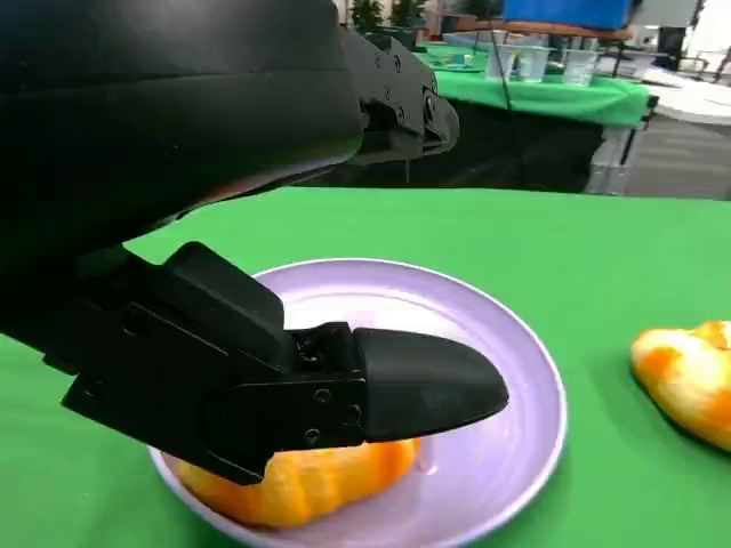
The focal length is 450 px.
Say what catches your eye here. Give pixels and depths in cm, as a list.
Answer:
- plate (458,331): 27.1 cm

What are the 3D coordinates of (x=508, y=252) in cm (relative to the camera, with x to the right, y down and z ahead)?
(11.9, -2.0, 39.1)

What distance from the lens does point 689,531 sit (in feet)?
0.580

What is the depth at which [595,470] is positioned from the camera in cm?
19.9

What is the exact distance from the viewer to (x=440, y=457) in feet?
0.654

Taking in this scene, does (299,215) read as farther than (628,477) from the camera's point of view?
Yes

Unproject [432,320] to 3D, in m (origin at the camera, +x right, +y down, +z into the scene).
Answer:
(0.038, 0.028, 0.282)

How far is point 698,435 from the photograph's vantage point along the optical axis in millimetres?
215

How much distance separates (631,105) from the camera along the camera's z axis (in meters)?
0.803

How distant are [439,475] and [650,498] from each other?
0.090 m

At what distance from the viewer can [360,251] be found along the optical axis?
1.238 feet

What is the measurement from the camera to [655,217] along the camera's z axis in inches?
19.20

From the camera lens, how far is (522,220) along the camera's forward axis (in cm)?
45.8

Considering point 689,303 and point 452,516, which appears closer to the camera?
point 452,516

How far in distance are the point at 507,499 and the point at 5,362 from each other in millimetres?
262

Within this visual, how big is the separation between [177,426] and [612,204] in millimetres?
540

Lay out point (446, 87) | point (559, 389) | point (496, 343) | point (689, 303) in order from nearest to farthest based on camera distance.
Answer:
point (559, 389) < point (496, 343) < point (689, 303) < point (446, 87)

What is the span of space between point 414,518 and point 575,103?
2.715ft
